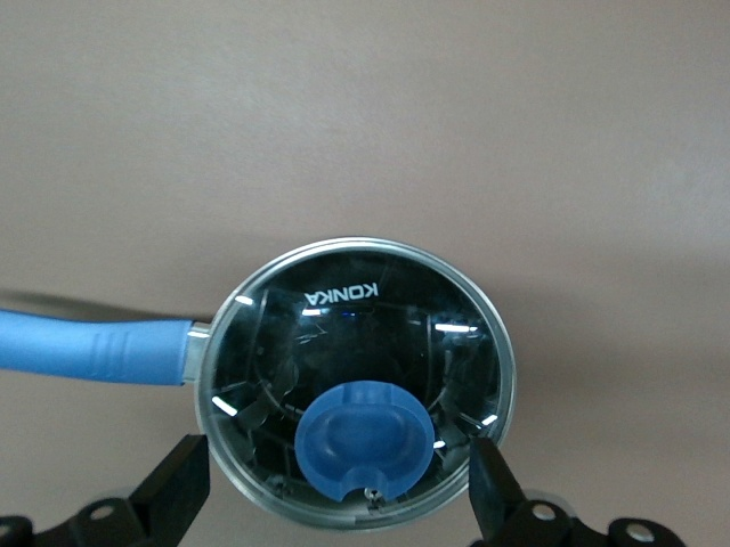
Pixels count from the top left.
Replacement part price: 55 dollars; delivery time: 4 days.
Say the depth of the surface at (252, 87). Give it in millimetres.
The surface at (252, 87) has a depth from the camera of 287 mm.
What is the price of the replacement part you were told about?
The replacement part costs 55 dollars.
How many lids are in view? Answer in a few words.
Just one lid
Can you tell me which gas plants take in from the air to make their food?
Plants take in carbon dioxide to make their food.
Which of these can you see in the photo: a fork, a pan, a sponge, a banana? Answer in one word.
Pan
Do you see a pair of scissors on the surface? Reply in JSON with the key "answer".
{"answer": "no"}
